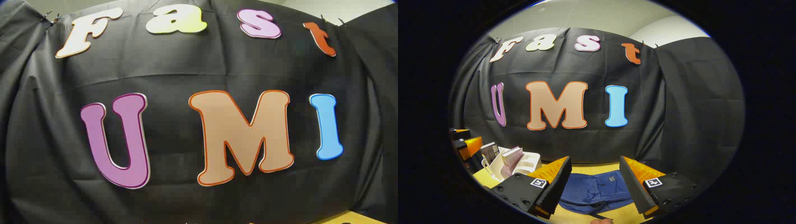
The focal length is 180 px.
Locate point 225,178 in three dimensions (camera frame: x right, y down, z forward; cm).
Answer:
(8.4, 23.1, 51.0)

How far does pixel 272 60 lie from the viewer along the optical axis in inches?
25.29

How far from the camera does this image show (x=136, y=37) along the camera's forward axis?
2.083ft

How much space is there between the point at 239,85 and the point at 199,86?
0.14 m

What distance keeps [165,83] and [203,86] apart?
125 millimetres

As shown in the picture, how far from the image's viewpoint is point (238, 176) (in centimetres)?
52.6

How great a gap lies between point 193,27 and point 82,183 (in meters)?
0.80

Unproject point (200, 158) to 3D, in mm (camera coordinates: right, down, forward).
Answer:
(4, 158, 522)

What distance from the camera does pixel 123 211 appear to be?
49.3 cm

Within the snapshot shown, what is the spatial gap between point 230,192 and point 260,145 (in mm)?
197

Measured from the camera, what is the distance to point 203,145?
531 mm

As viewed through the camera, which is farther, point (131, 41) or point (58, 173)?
point (131, 41)

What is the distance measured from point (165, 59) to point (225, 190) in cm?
54.4

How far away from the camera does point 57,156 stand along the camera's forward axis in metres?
0.48

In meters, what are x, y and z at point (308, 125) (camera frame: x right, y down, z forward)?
(0.420, 0.040, 0.596)

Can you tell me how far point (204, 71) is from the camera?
23.77 inches

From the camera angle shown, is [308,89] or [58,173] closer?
[58,173]

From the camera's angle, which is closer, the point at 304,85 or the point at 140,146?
the point at 140,146

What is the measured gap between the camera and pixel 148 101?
22.05 inches

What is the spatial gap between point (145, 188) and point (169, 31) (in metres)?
0.66

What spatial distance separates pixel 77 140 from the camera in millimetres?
512
